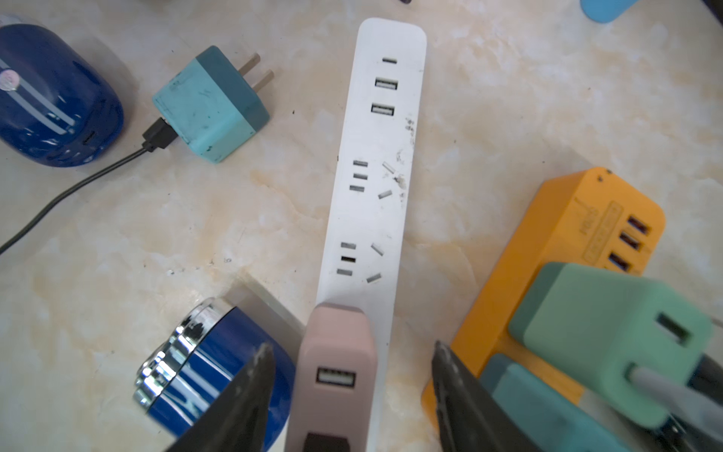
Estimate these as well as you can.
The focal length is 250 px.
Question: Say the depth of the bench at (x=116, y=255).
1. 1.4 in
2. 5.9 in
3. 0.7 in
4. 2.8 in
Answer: 2

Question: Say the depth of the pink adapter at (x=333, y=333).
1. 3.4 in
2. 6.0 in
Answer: 1

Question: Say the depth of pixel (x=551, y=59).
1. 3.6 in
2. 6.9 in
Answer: 2

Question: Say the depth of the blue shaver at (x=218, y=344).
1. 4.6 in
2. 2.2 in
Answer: 1

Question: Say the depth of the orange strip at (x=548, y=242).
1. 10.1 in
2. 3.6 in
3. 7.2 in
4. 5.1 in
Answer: 4

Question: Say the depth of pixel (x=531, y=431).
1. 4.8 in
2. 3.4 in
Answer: 2

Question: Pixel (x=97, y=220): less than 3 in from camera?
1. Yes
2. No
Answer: 2

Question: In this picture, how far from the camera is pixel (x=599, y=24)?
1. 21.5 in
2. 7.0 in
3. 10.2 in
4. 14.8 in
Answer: 2

